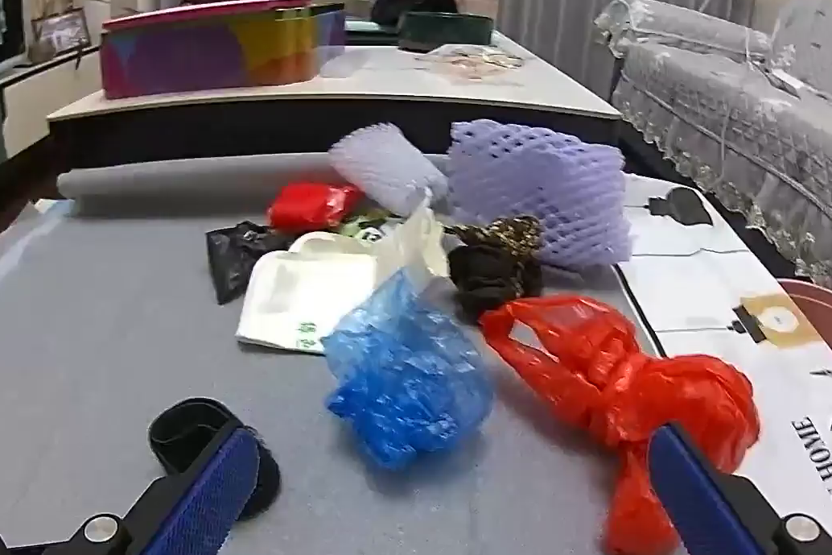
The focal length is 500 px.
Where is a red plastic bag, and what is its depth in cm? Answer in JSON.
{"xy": [305, 205], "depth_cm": 32.2}
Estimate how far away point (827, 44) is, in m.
1.29
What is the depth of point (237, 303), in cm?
27.1
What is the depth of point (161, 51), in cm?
35.2
